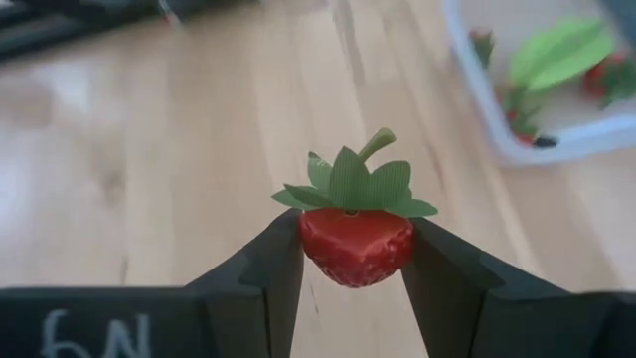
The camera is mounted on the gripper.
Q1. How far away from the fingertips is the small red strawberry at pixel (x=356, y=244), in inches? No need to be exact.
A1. about 1 in

